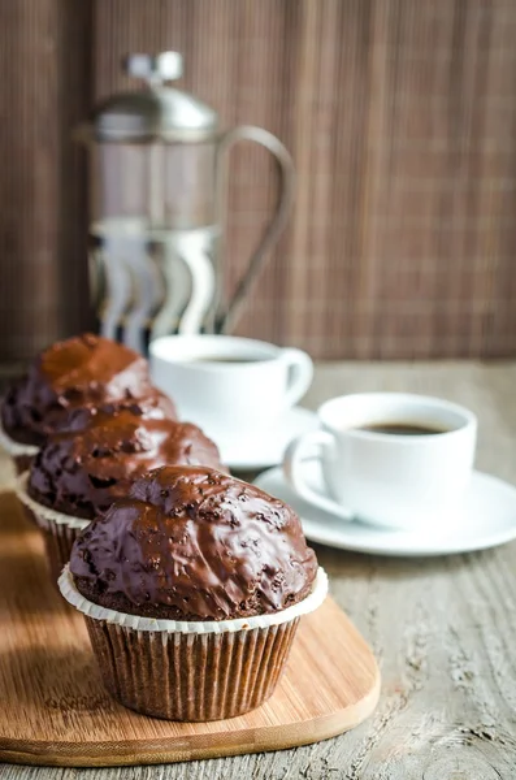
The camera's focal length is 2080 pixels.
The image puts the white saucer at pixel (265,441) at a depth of 100.9cm.
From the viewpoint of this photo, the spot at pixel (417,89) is 127.4cm away.
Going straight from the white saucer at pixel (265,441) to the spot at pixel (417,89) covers 35.0cm.
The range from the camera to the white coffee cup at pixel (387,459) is 86.9cm.
